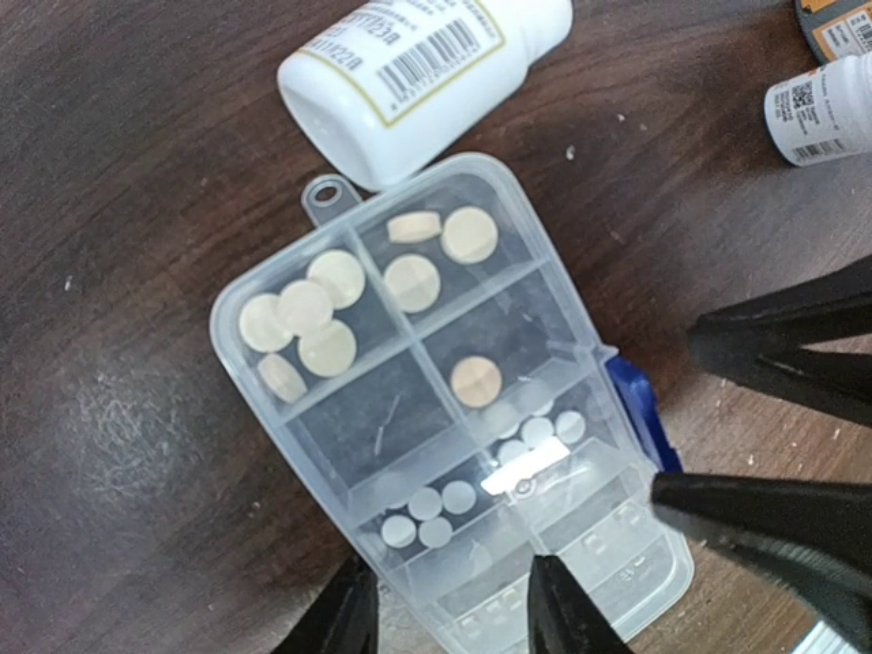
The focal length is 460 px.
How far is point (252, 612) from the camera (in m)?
0.099
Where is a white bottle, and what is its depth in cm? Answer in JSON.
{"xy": [383, 89], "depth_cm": 6.6}
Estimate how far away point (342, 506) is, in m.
0.092
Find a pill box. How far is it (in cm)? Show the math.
Position in the image: (433, 470)
Edges: (316, 499), (599, 339)
Size in the image = √((599 - 316)² + (499 - 339)²) = 325 px
Physical size ≈ 7.0 cm
Distance = focal length · physical size / size in the image = 460 · 7.0 / 325 = 9.9 cm
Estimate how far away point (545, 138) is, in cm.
10.8
